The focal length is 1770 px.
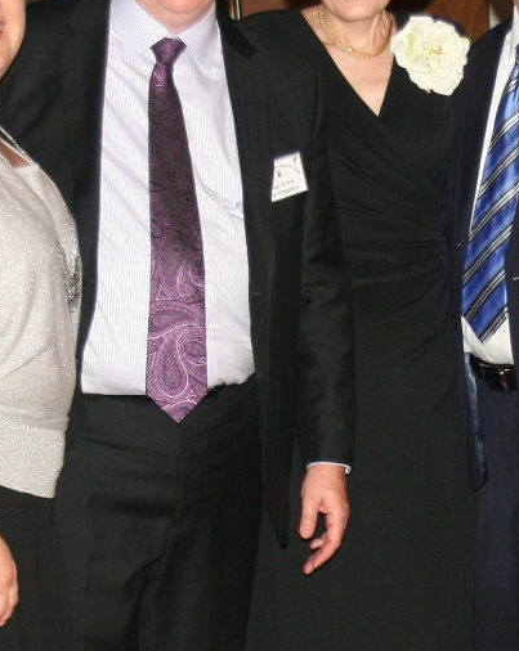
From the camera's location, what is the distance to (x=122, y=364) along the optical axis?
2.62 metres

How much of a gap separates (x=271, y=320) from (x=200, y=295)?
147 millimetres

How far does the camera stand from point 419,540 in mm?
3010

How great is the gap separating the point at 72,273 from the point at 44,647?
1.75 feet

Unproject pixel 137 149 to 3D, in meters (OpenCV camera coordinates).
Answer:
(-0.18, -0.26, 2.67)

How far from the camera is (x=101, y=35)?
270 centimetres

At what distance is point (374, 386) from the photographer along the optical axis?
2.95 meters

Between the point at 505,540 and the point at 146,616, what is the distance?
63 cm

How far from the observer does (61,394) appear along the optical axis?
249 cm

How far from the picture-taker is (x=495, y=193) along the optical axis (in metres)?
2.85

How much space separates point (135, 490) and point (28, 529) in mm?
226

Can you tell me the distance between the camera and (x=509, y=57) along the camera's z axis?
9.70ft

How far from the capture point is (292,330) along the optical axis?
2.82m

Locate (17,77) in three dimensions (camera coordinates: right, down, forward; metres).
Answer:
(-0.36, -0.37, 2.67)

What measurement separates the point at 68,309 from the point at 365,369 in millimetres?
632

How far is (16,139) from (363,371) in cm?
70

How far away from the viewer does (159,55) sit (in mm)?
2691

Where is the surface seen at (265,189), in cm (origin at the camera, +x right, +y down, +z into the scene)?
(1, -21, 274)
